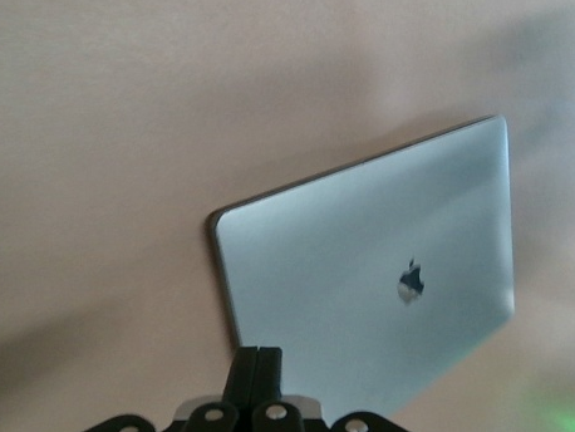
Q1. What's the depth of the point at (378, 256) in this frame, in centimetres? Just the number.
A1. 37

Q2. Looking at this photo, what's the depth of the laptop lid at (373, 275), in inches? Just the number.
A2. 15

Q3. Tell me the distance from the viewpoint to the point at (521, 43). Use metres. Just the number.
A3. 0.45

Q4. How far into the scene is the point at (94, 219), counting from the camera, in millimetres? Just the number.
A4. 249

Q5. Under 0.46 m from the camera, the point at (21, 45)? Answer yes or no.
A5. yes

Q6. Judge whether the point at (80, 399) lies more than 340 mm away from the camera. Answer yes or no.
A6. no

